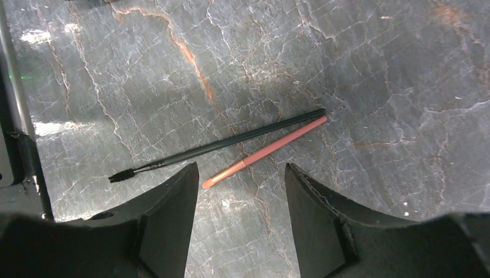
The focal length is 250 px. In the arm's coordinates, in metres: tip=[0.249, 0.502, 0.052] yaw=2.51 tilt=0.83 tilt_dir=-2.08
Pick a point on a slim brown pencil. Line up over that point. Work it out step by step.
Slim brown pencil: pixel (259, 154)
Where the gripper would land: (248, 159)
Gap right in the image ≈ 0.009 m
Gap up in the image ≈ 0.003 m
Image right, in the arm's axes = (cos(yaw), sin(yaw)) = (cos(2.51), sin(2.51)) = (-0.807, 0.590)
Image up, in the arm's axes = (-sin(yaw), cos(yaw)) = (-0.590, -0.807)
Move = gap right × image right + gap up × image up = 0.009 × (-0.807, 0.590) + 0.003 × (-0.590, -0.807) = (-0.009, 0.003) m
Goal = tip + move = (0.249, 0.502) + (-0.009, 0.003) = (0.240, 0.505) m
Distance to move = √((-0.009)² + 0.003²) = 0.009 m
Lined up before moving (within 0.02 m)? 0.009 < 0.02, so yes
